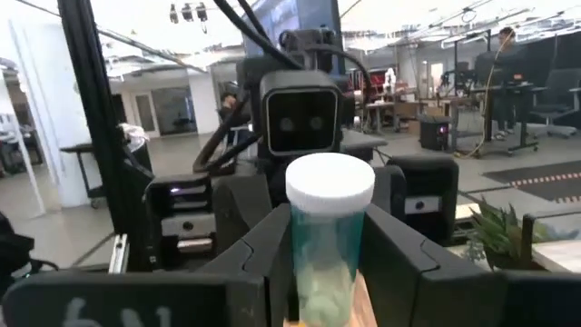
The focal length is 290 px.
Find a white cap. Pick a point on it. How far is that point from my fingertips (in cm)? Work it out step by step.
Where the fingertips would meet: pixel (322, 215), depth: about 10.9 cm
White cap: pixel (329, 177), depth: about 9.1 cm
Forward = object depth - fingertip depth = 9.1 - 10.9 = -1.8 cm
Right of the fingertips: about 0.1 cm
Down from the fingertips: about -1.5 cm
Total distance = sqrt(forward^2 + right^2 + down^2) = sqrt((-1.8)^2 + 0.1^2 + (-1.5)^2) = 2.3 cm
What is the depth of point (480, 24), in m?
4.526
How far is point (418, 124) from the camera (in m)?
4.897
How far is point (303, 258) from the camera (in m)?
0.097
